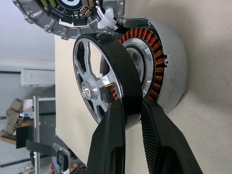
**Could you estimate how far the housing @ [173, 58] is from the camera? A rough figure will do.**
96 millimetres

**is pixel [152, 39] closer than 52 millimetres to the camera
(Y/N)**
N

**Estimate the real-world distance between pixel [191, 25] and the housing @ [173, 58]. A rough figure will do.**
35 millimetres

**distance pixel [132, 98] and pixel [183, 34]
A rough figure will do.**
71 millimetres

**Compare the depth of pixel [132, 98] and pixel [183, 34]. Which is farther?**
pixel [183, 34]

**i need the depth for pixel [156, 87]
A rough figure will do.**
107 millimetres

